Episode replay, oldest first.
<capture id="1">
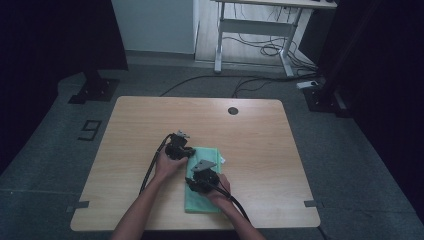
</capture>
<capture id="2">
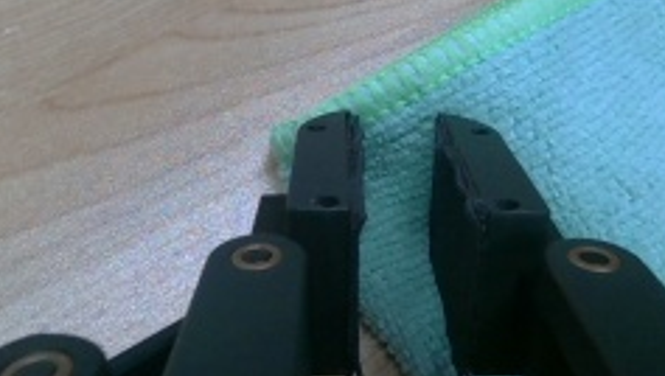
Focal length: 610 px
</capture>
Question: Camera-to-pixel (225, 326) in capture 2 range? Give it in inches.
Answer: 2.5 inches

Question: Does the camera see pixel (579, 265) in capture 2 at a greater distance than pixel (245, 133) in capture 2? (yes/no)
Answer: No

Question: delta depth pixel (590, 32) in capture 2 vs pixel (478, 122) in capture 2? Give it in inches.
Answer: 0.9 inches

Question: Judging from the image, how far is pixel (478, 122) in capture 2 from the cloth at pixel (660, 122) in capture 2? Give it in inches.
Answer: 1.8 inches

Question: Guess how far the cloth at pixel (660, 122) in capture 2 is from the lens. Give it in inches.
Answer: 4.6 inches

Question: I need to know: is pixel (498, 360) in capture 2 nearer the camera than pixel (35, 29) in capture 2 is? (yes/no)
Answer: Yes

